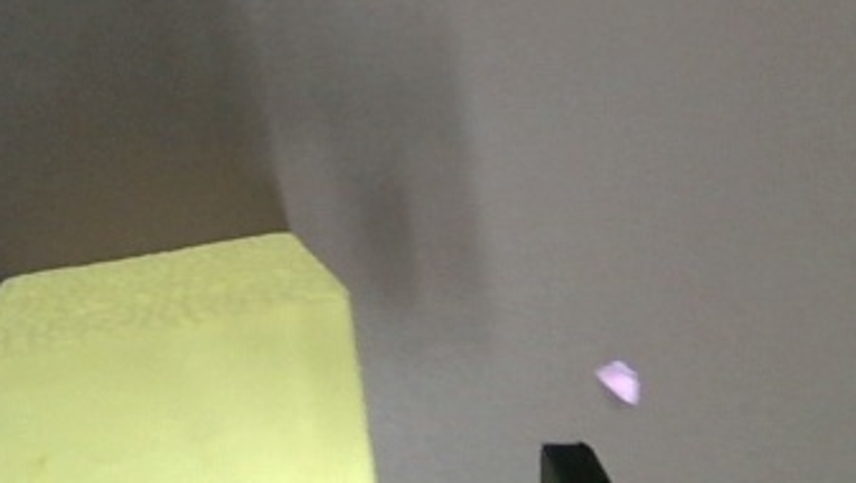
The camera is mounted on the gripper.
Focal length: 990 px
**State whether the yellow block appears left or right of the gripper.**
left

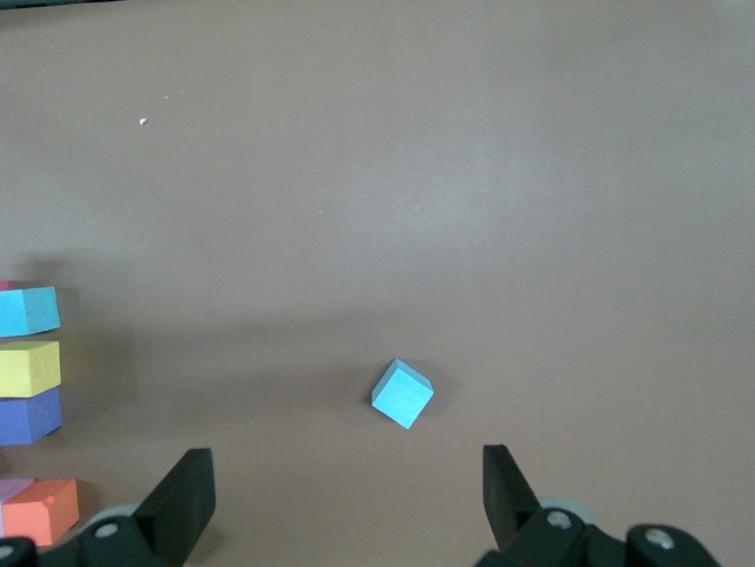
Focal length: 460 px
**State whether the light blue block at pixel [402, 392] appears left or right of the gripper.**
right

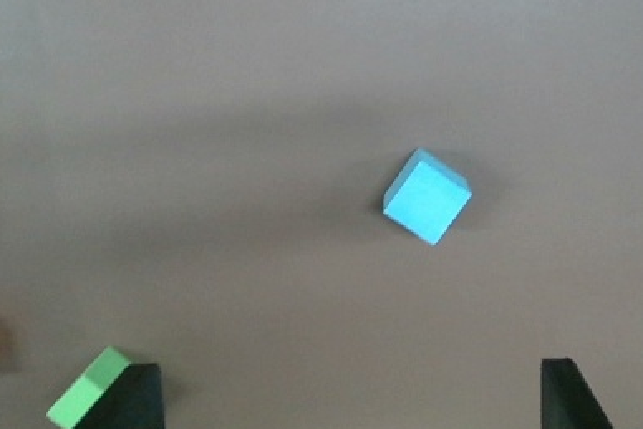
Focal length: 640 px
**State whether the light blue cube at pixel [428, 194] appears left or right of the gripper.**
right

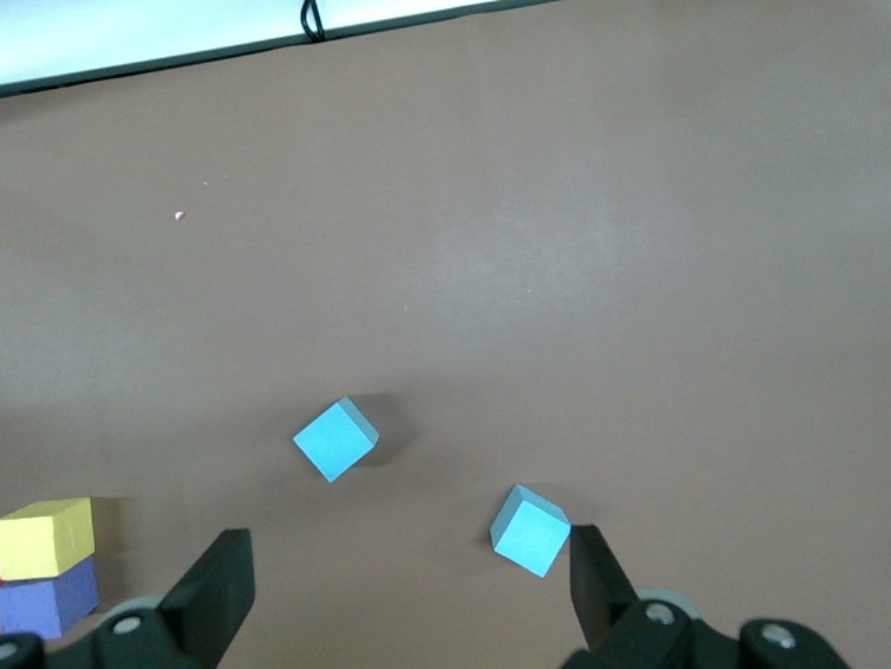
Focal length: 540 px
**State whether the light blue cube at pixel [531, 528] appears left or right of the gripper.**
right

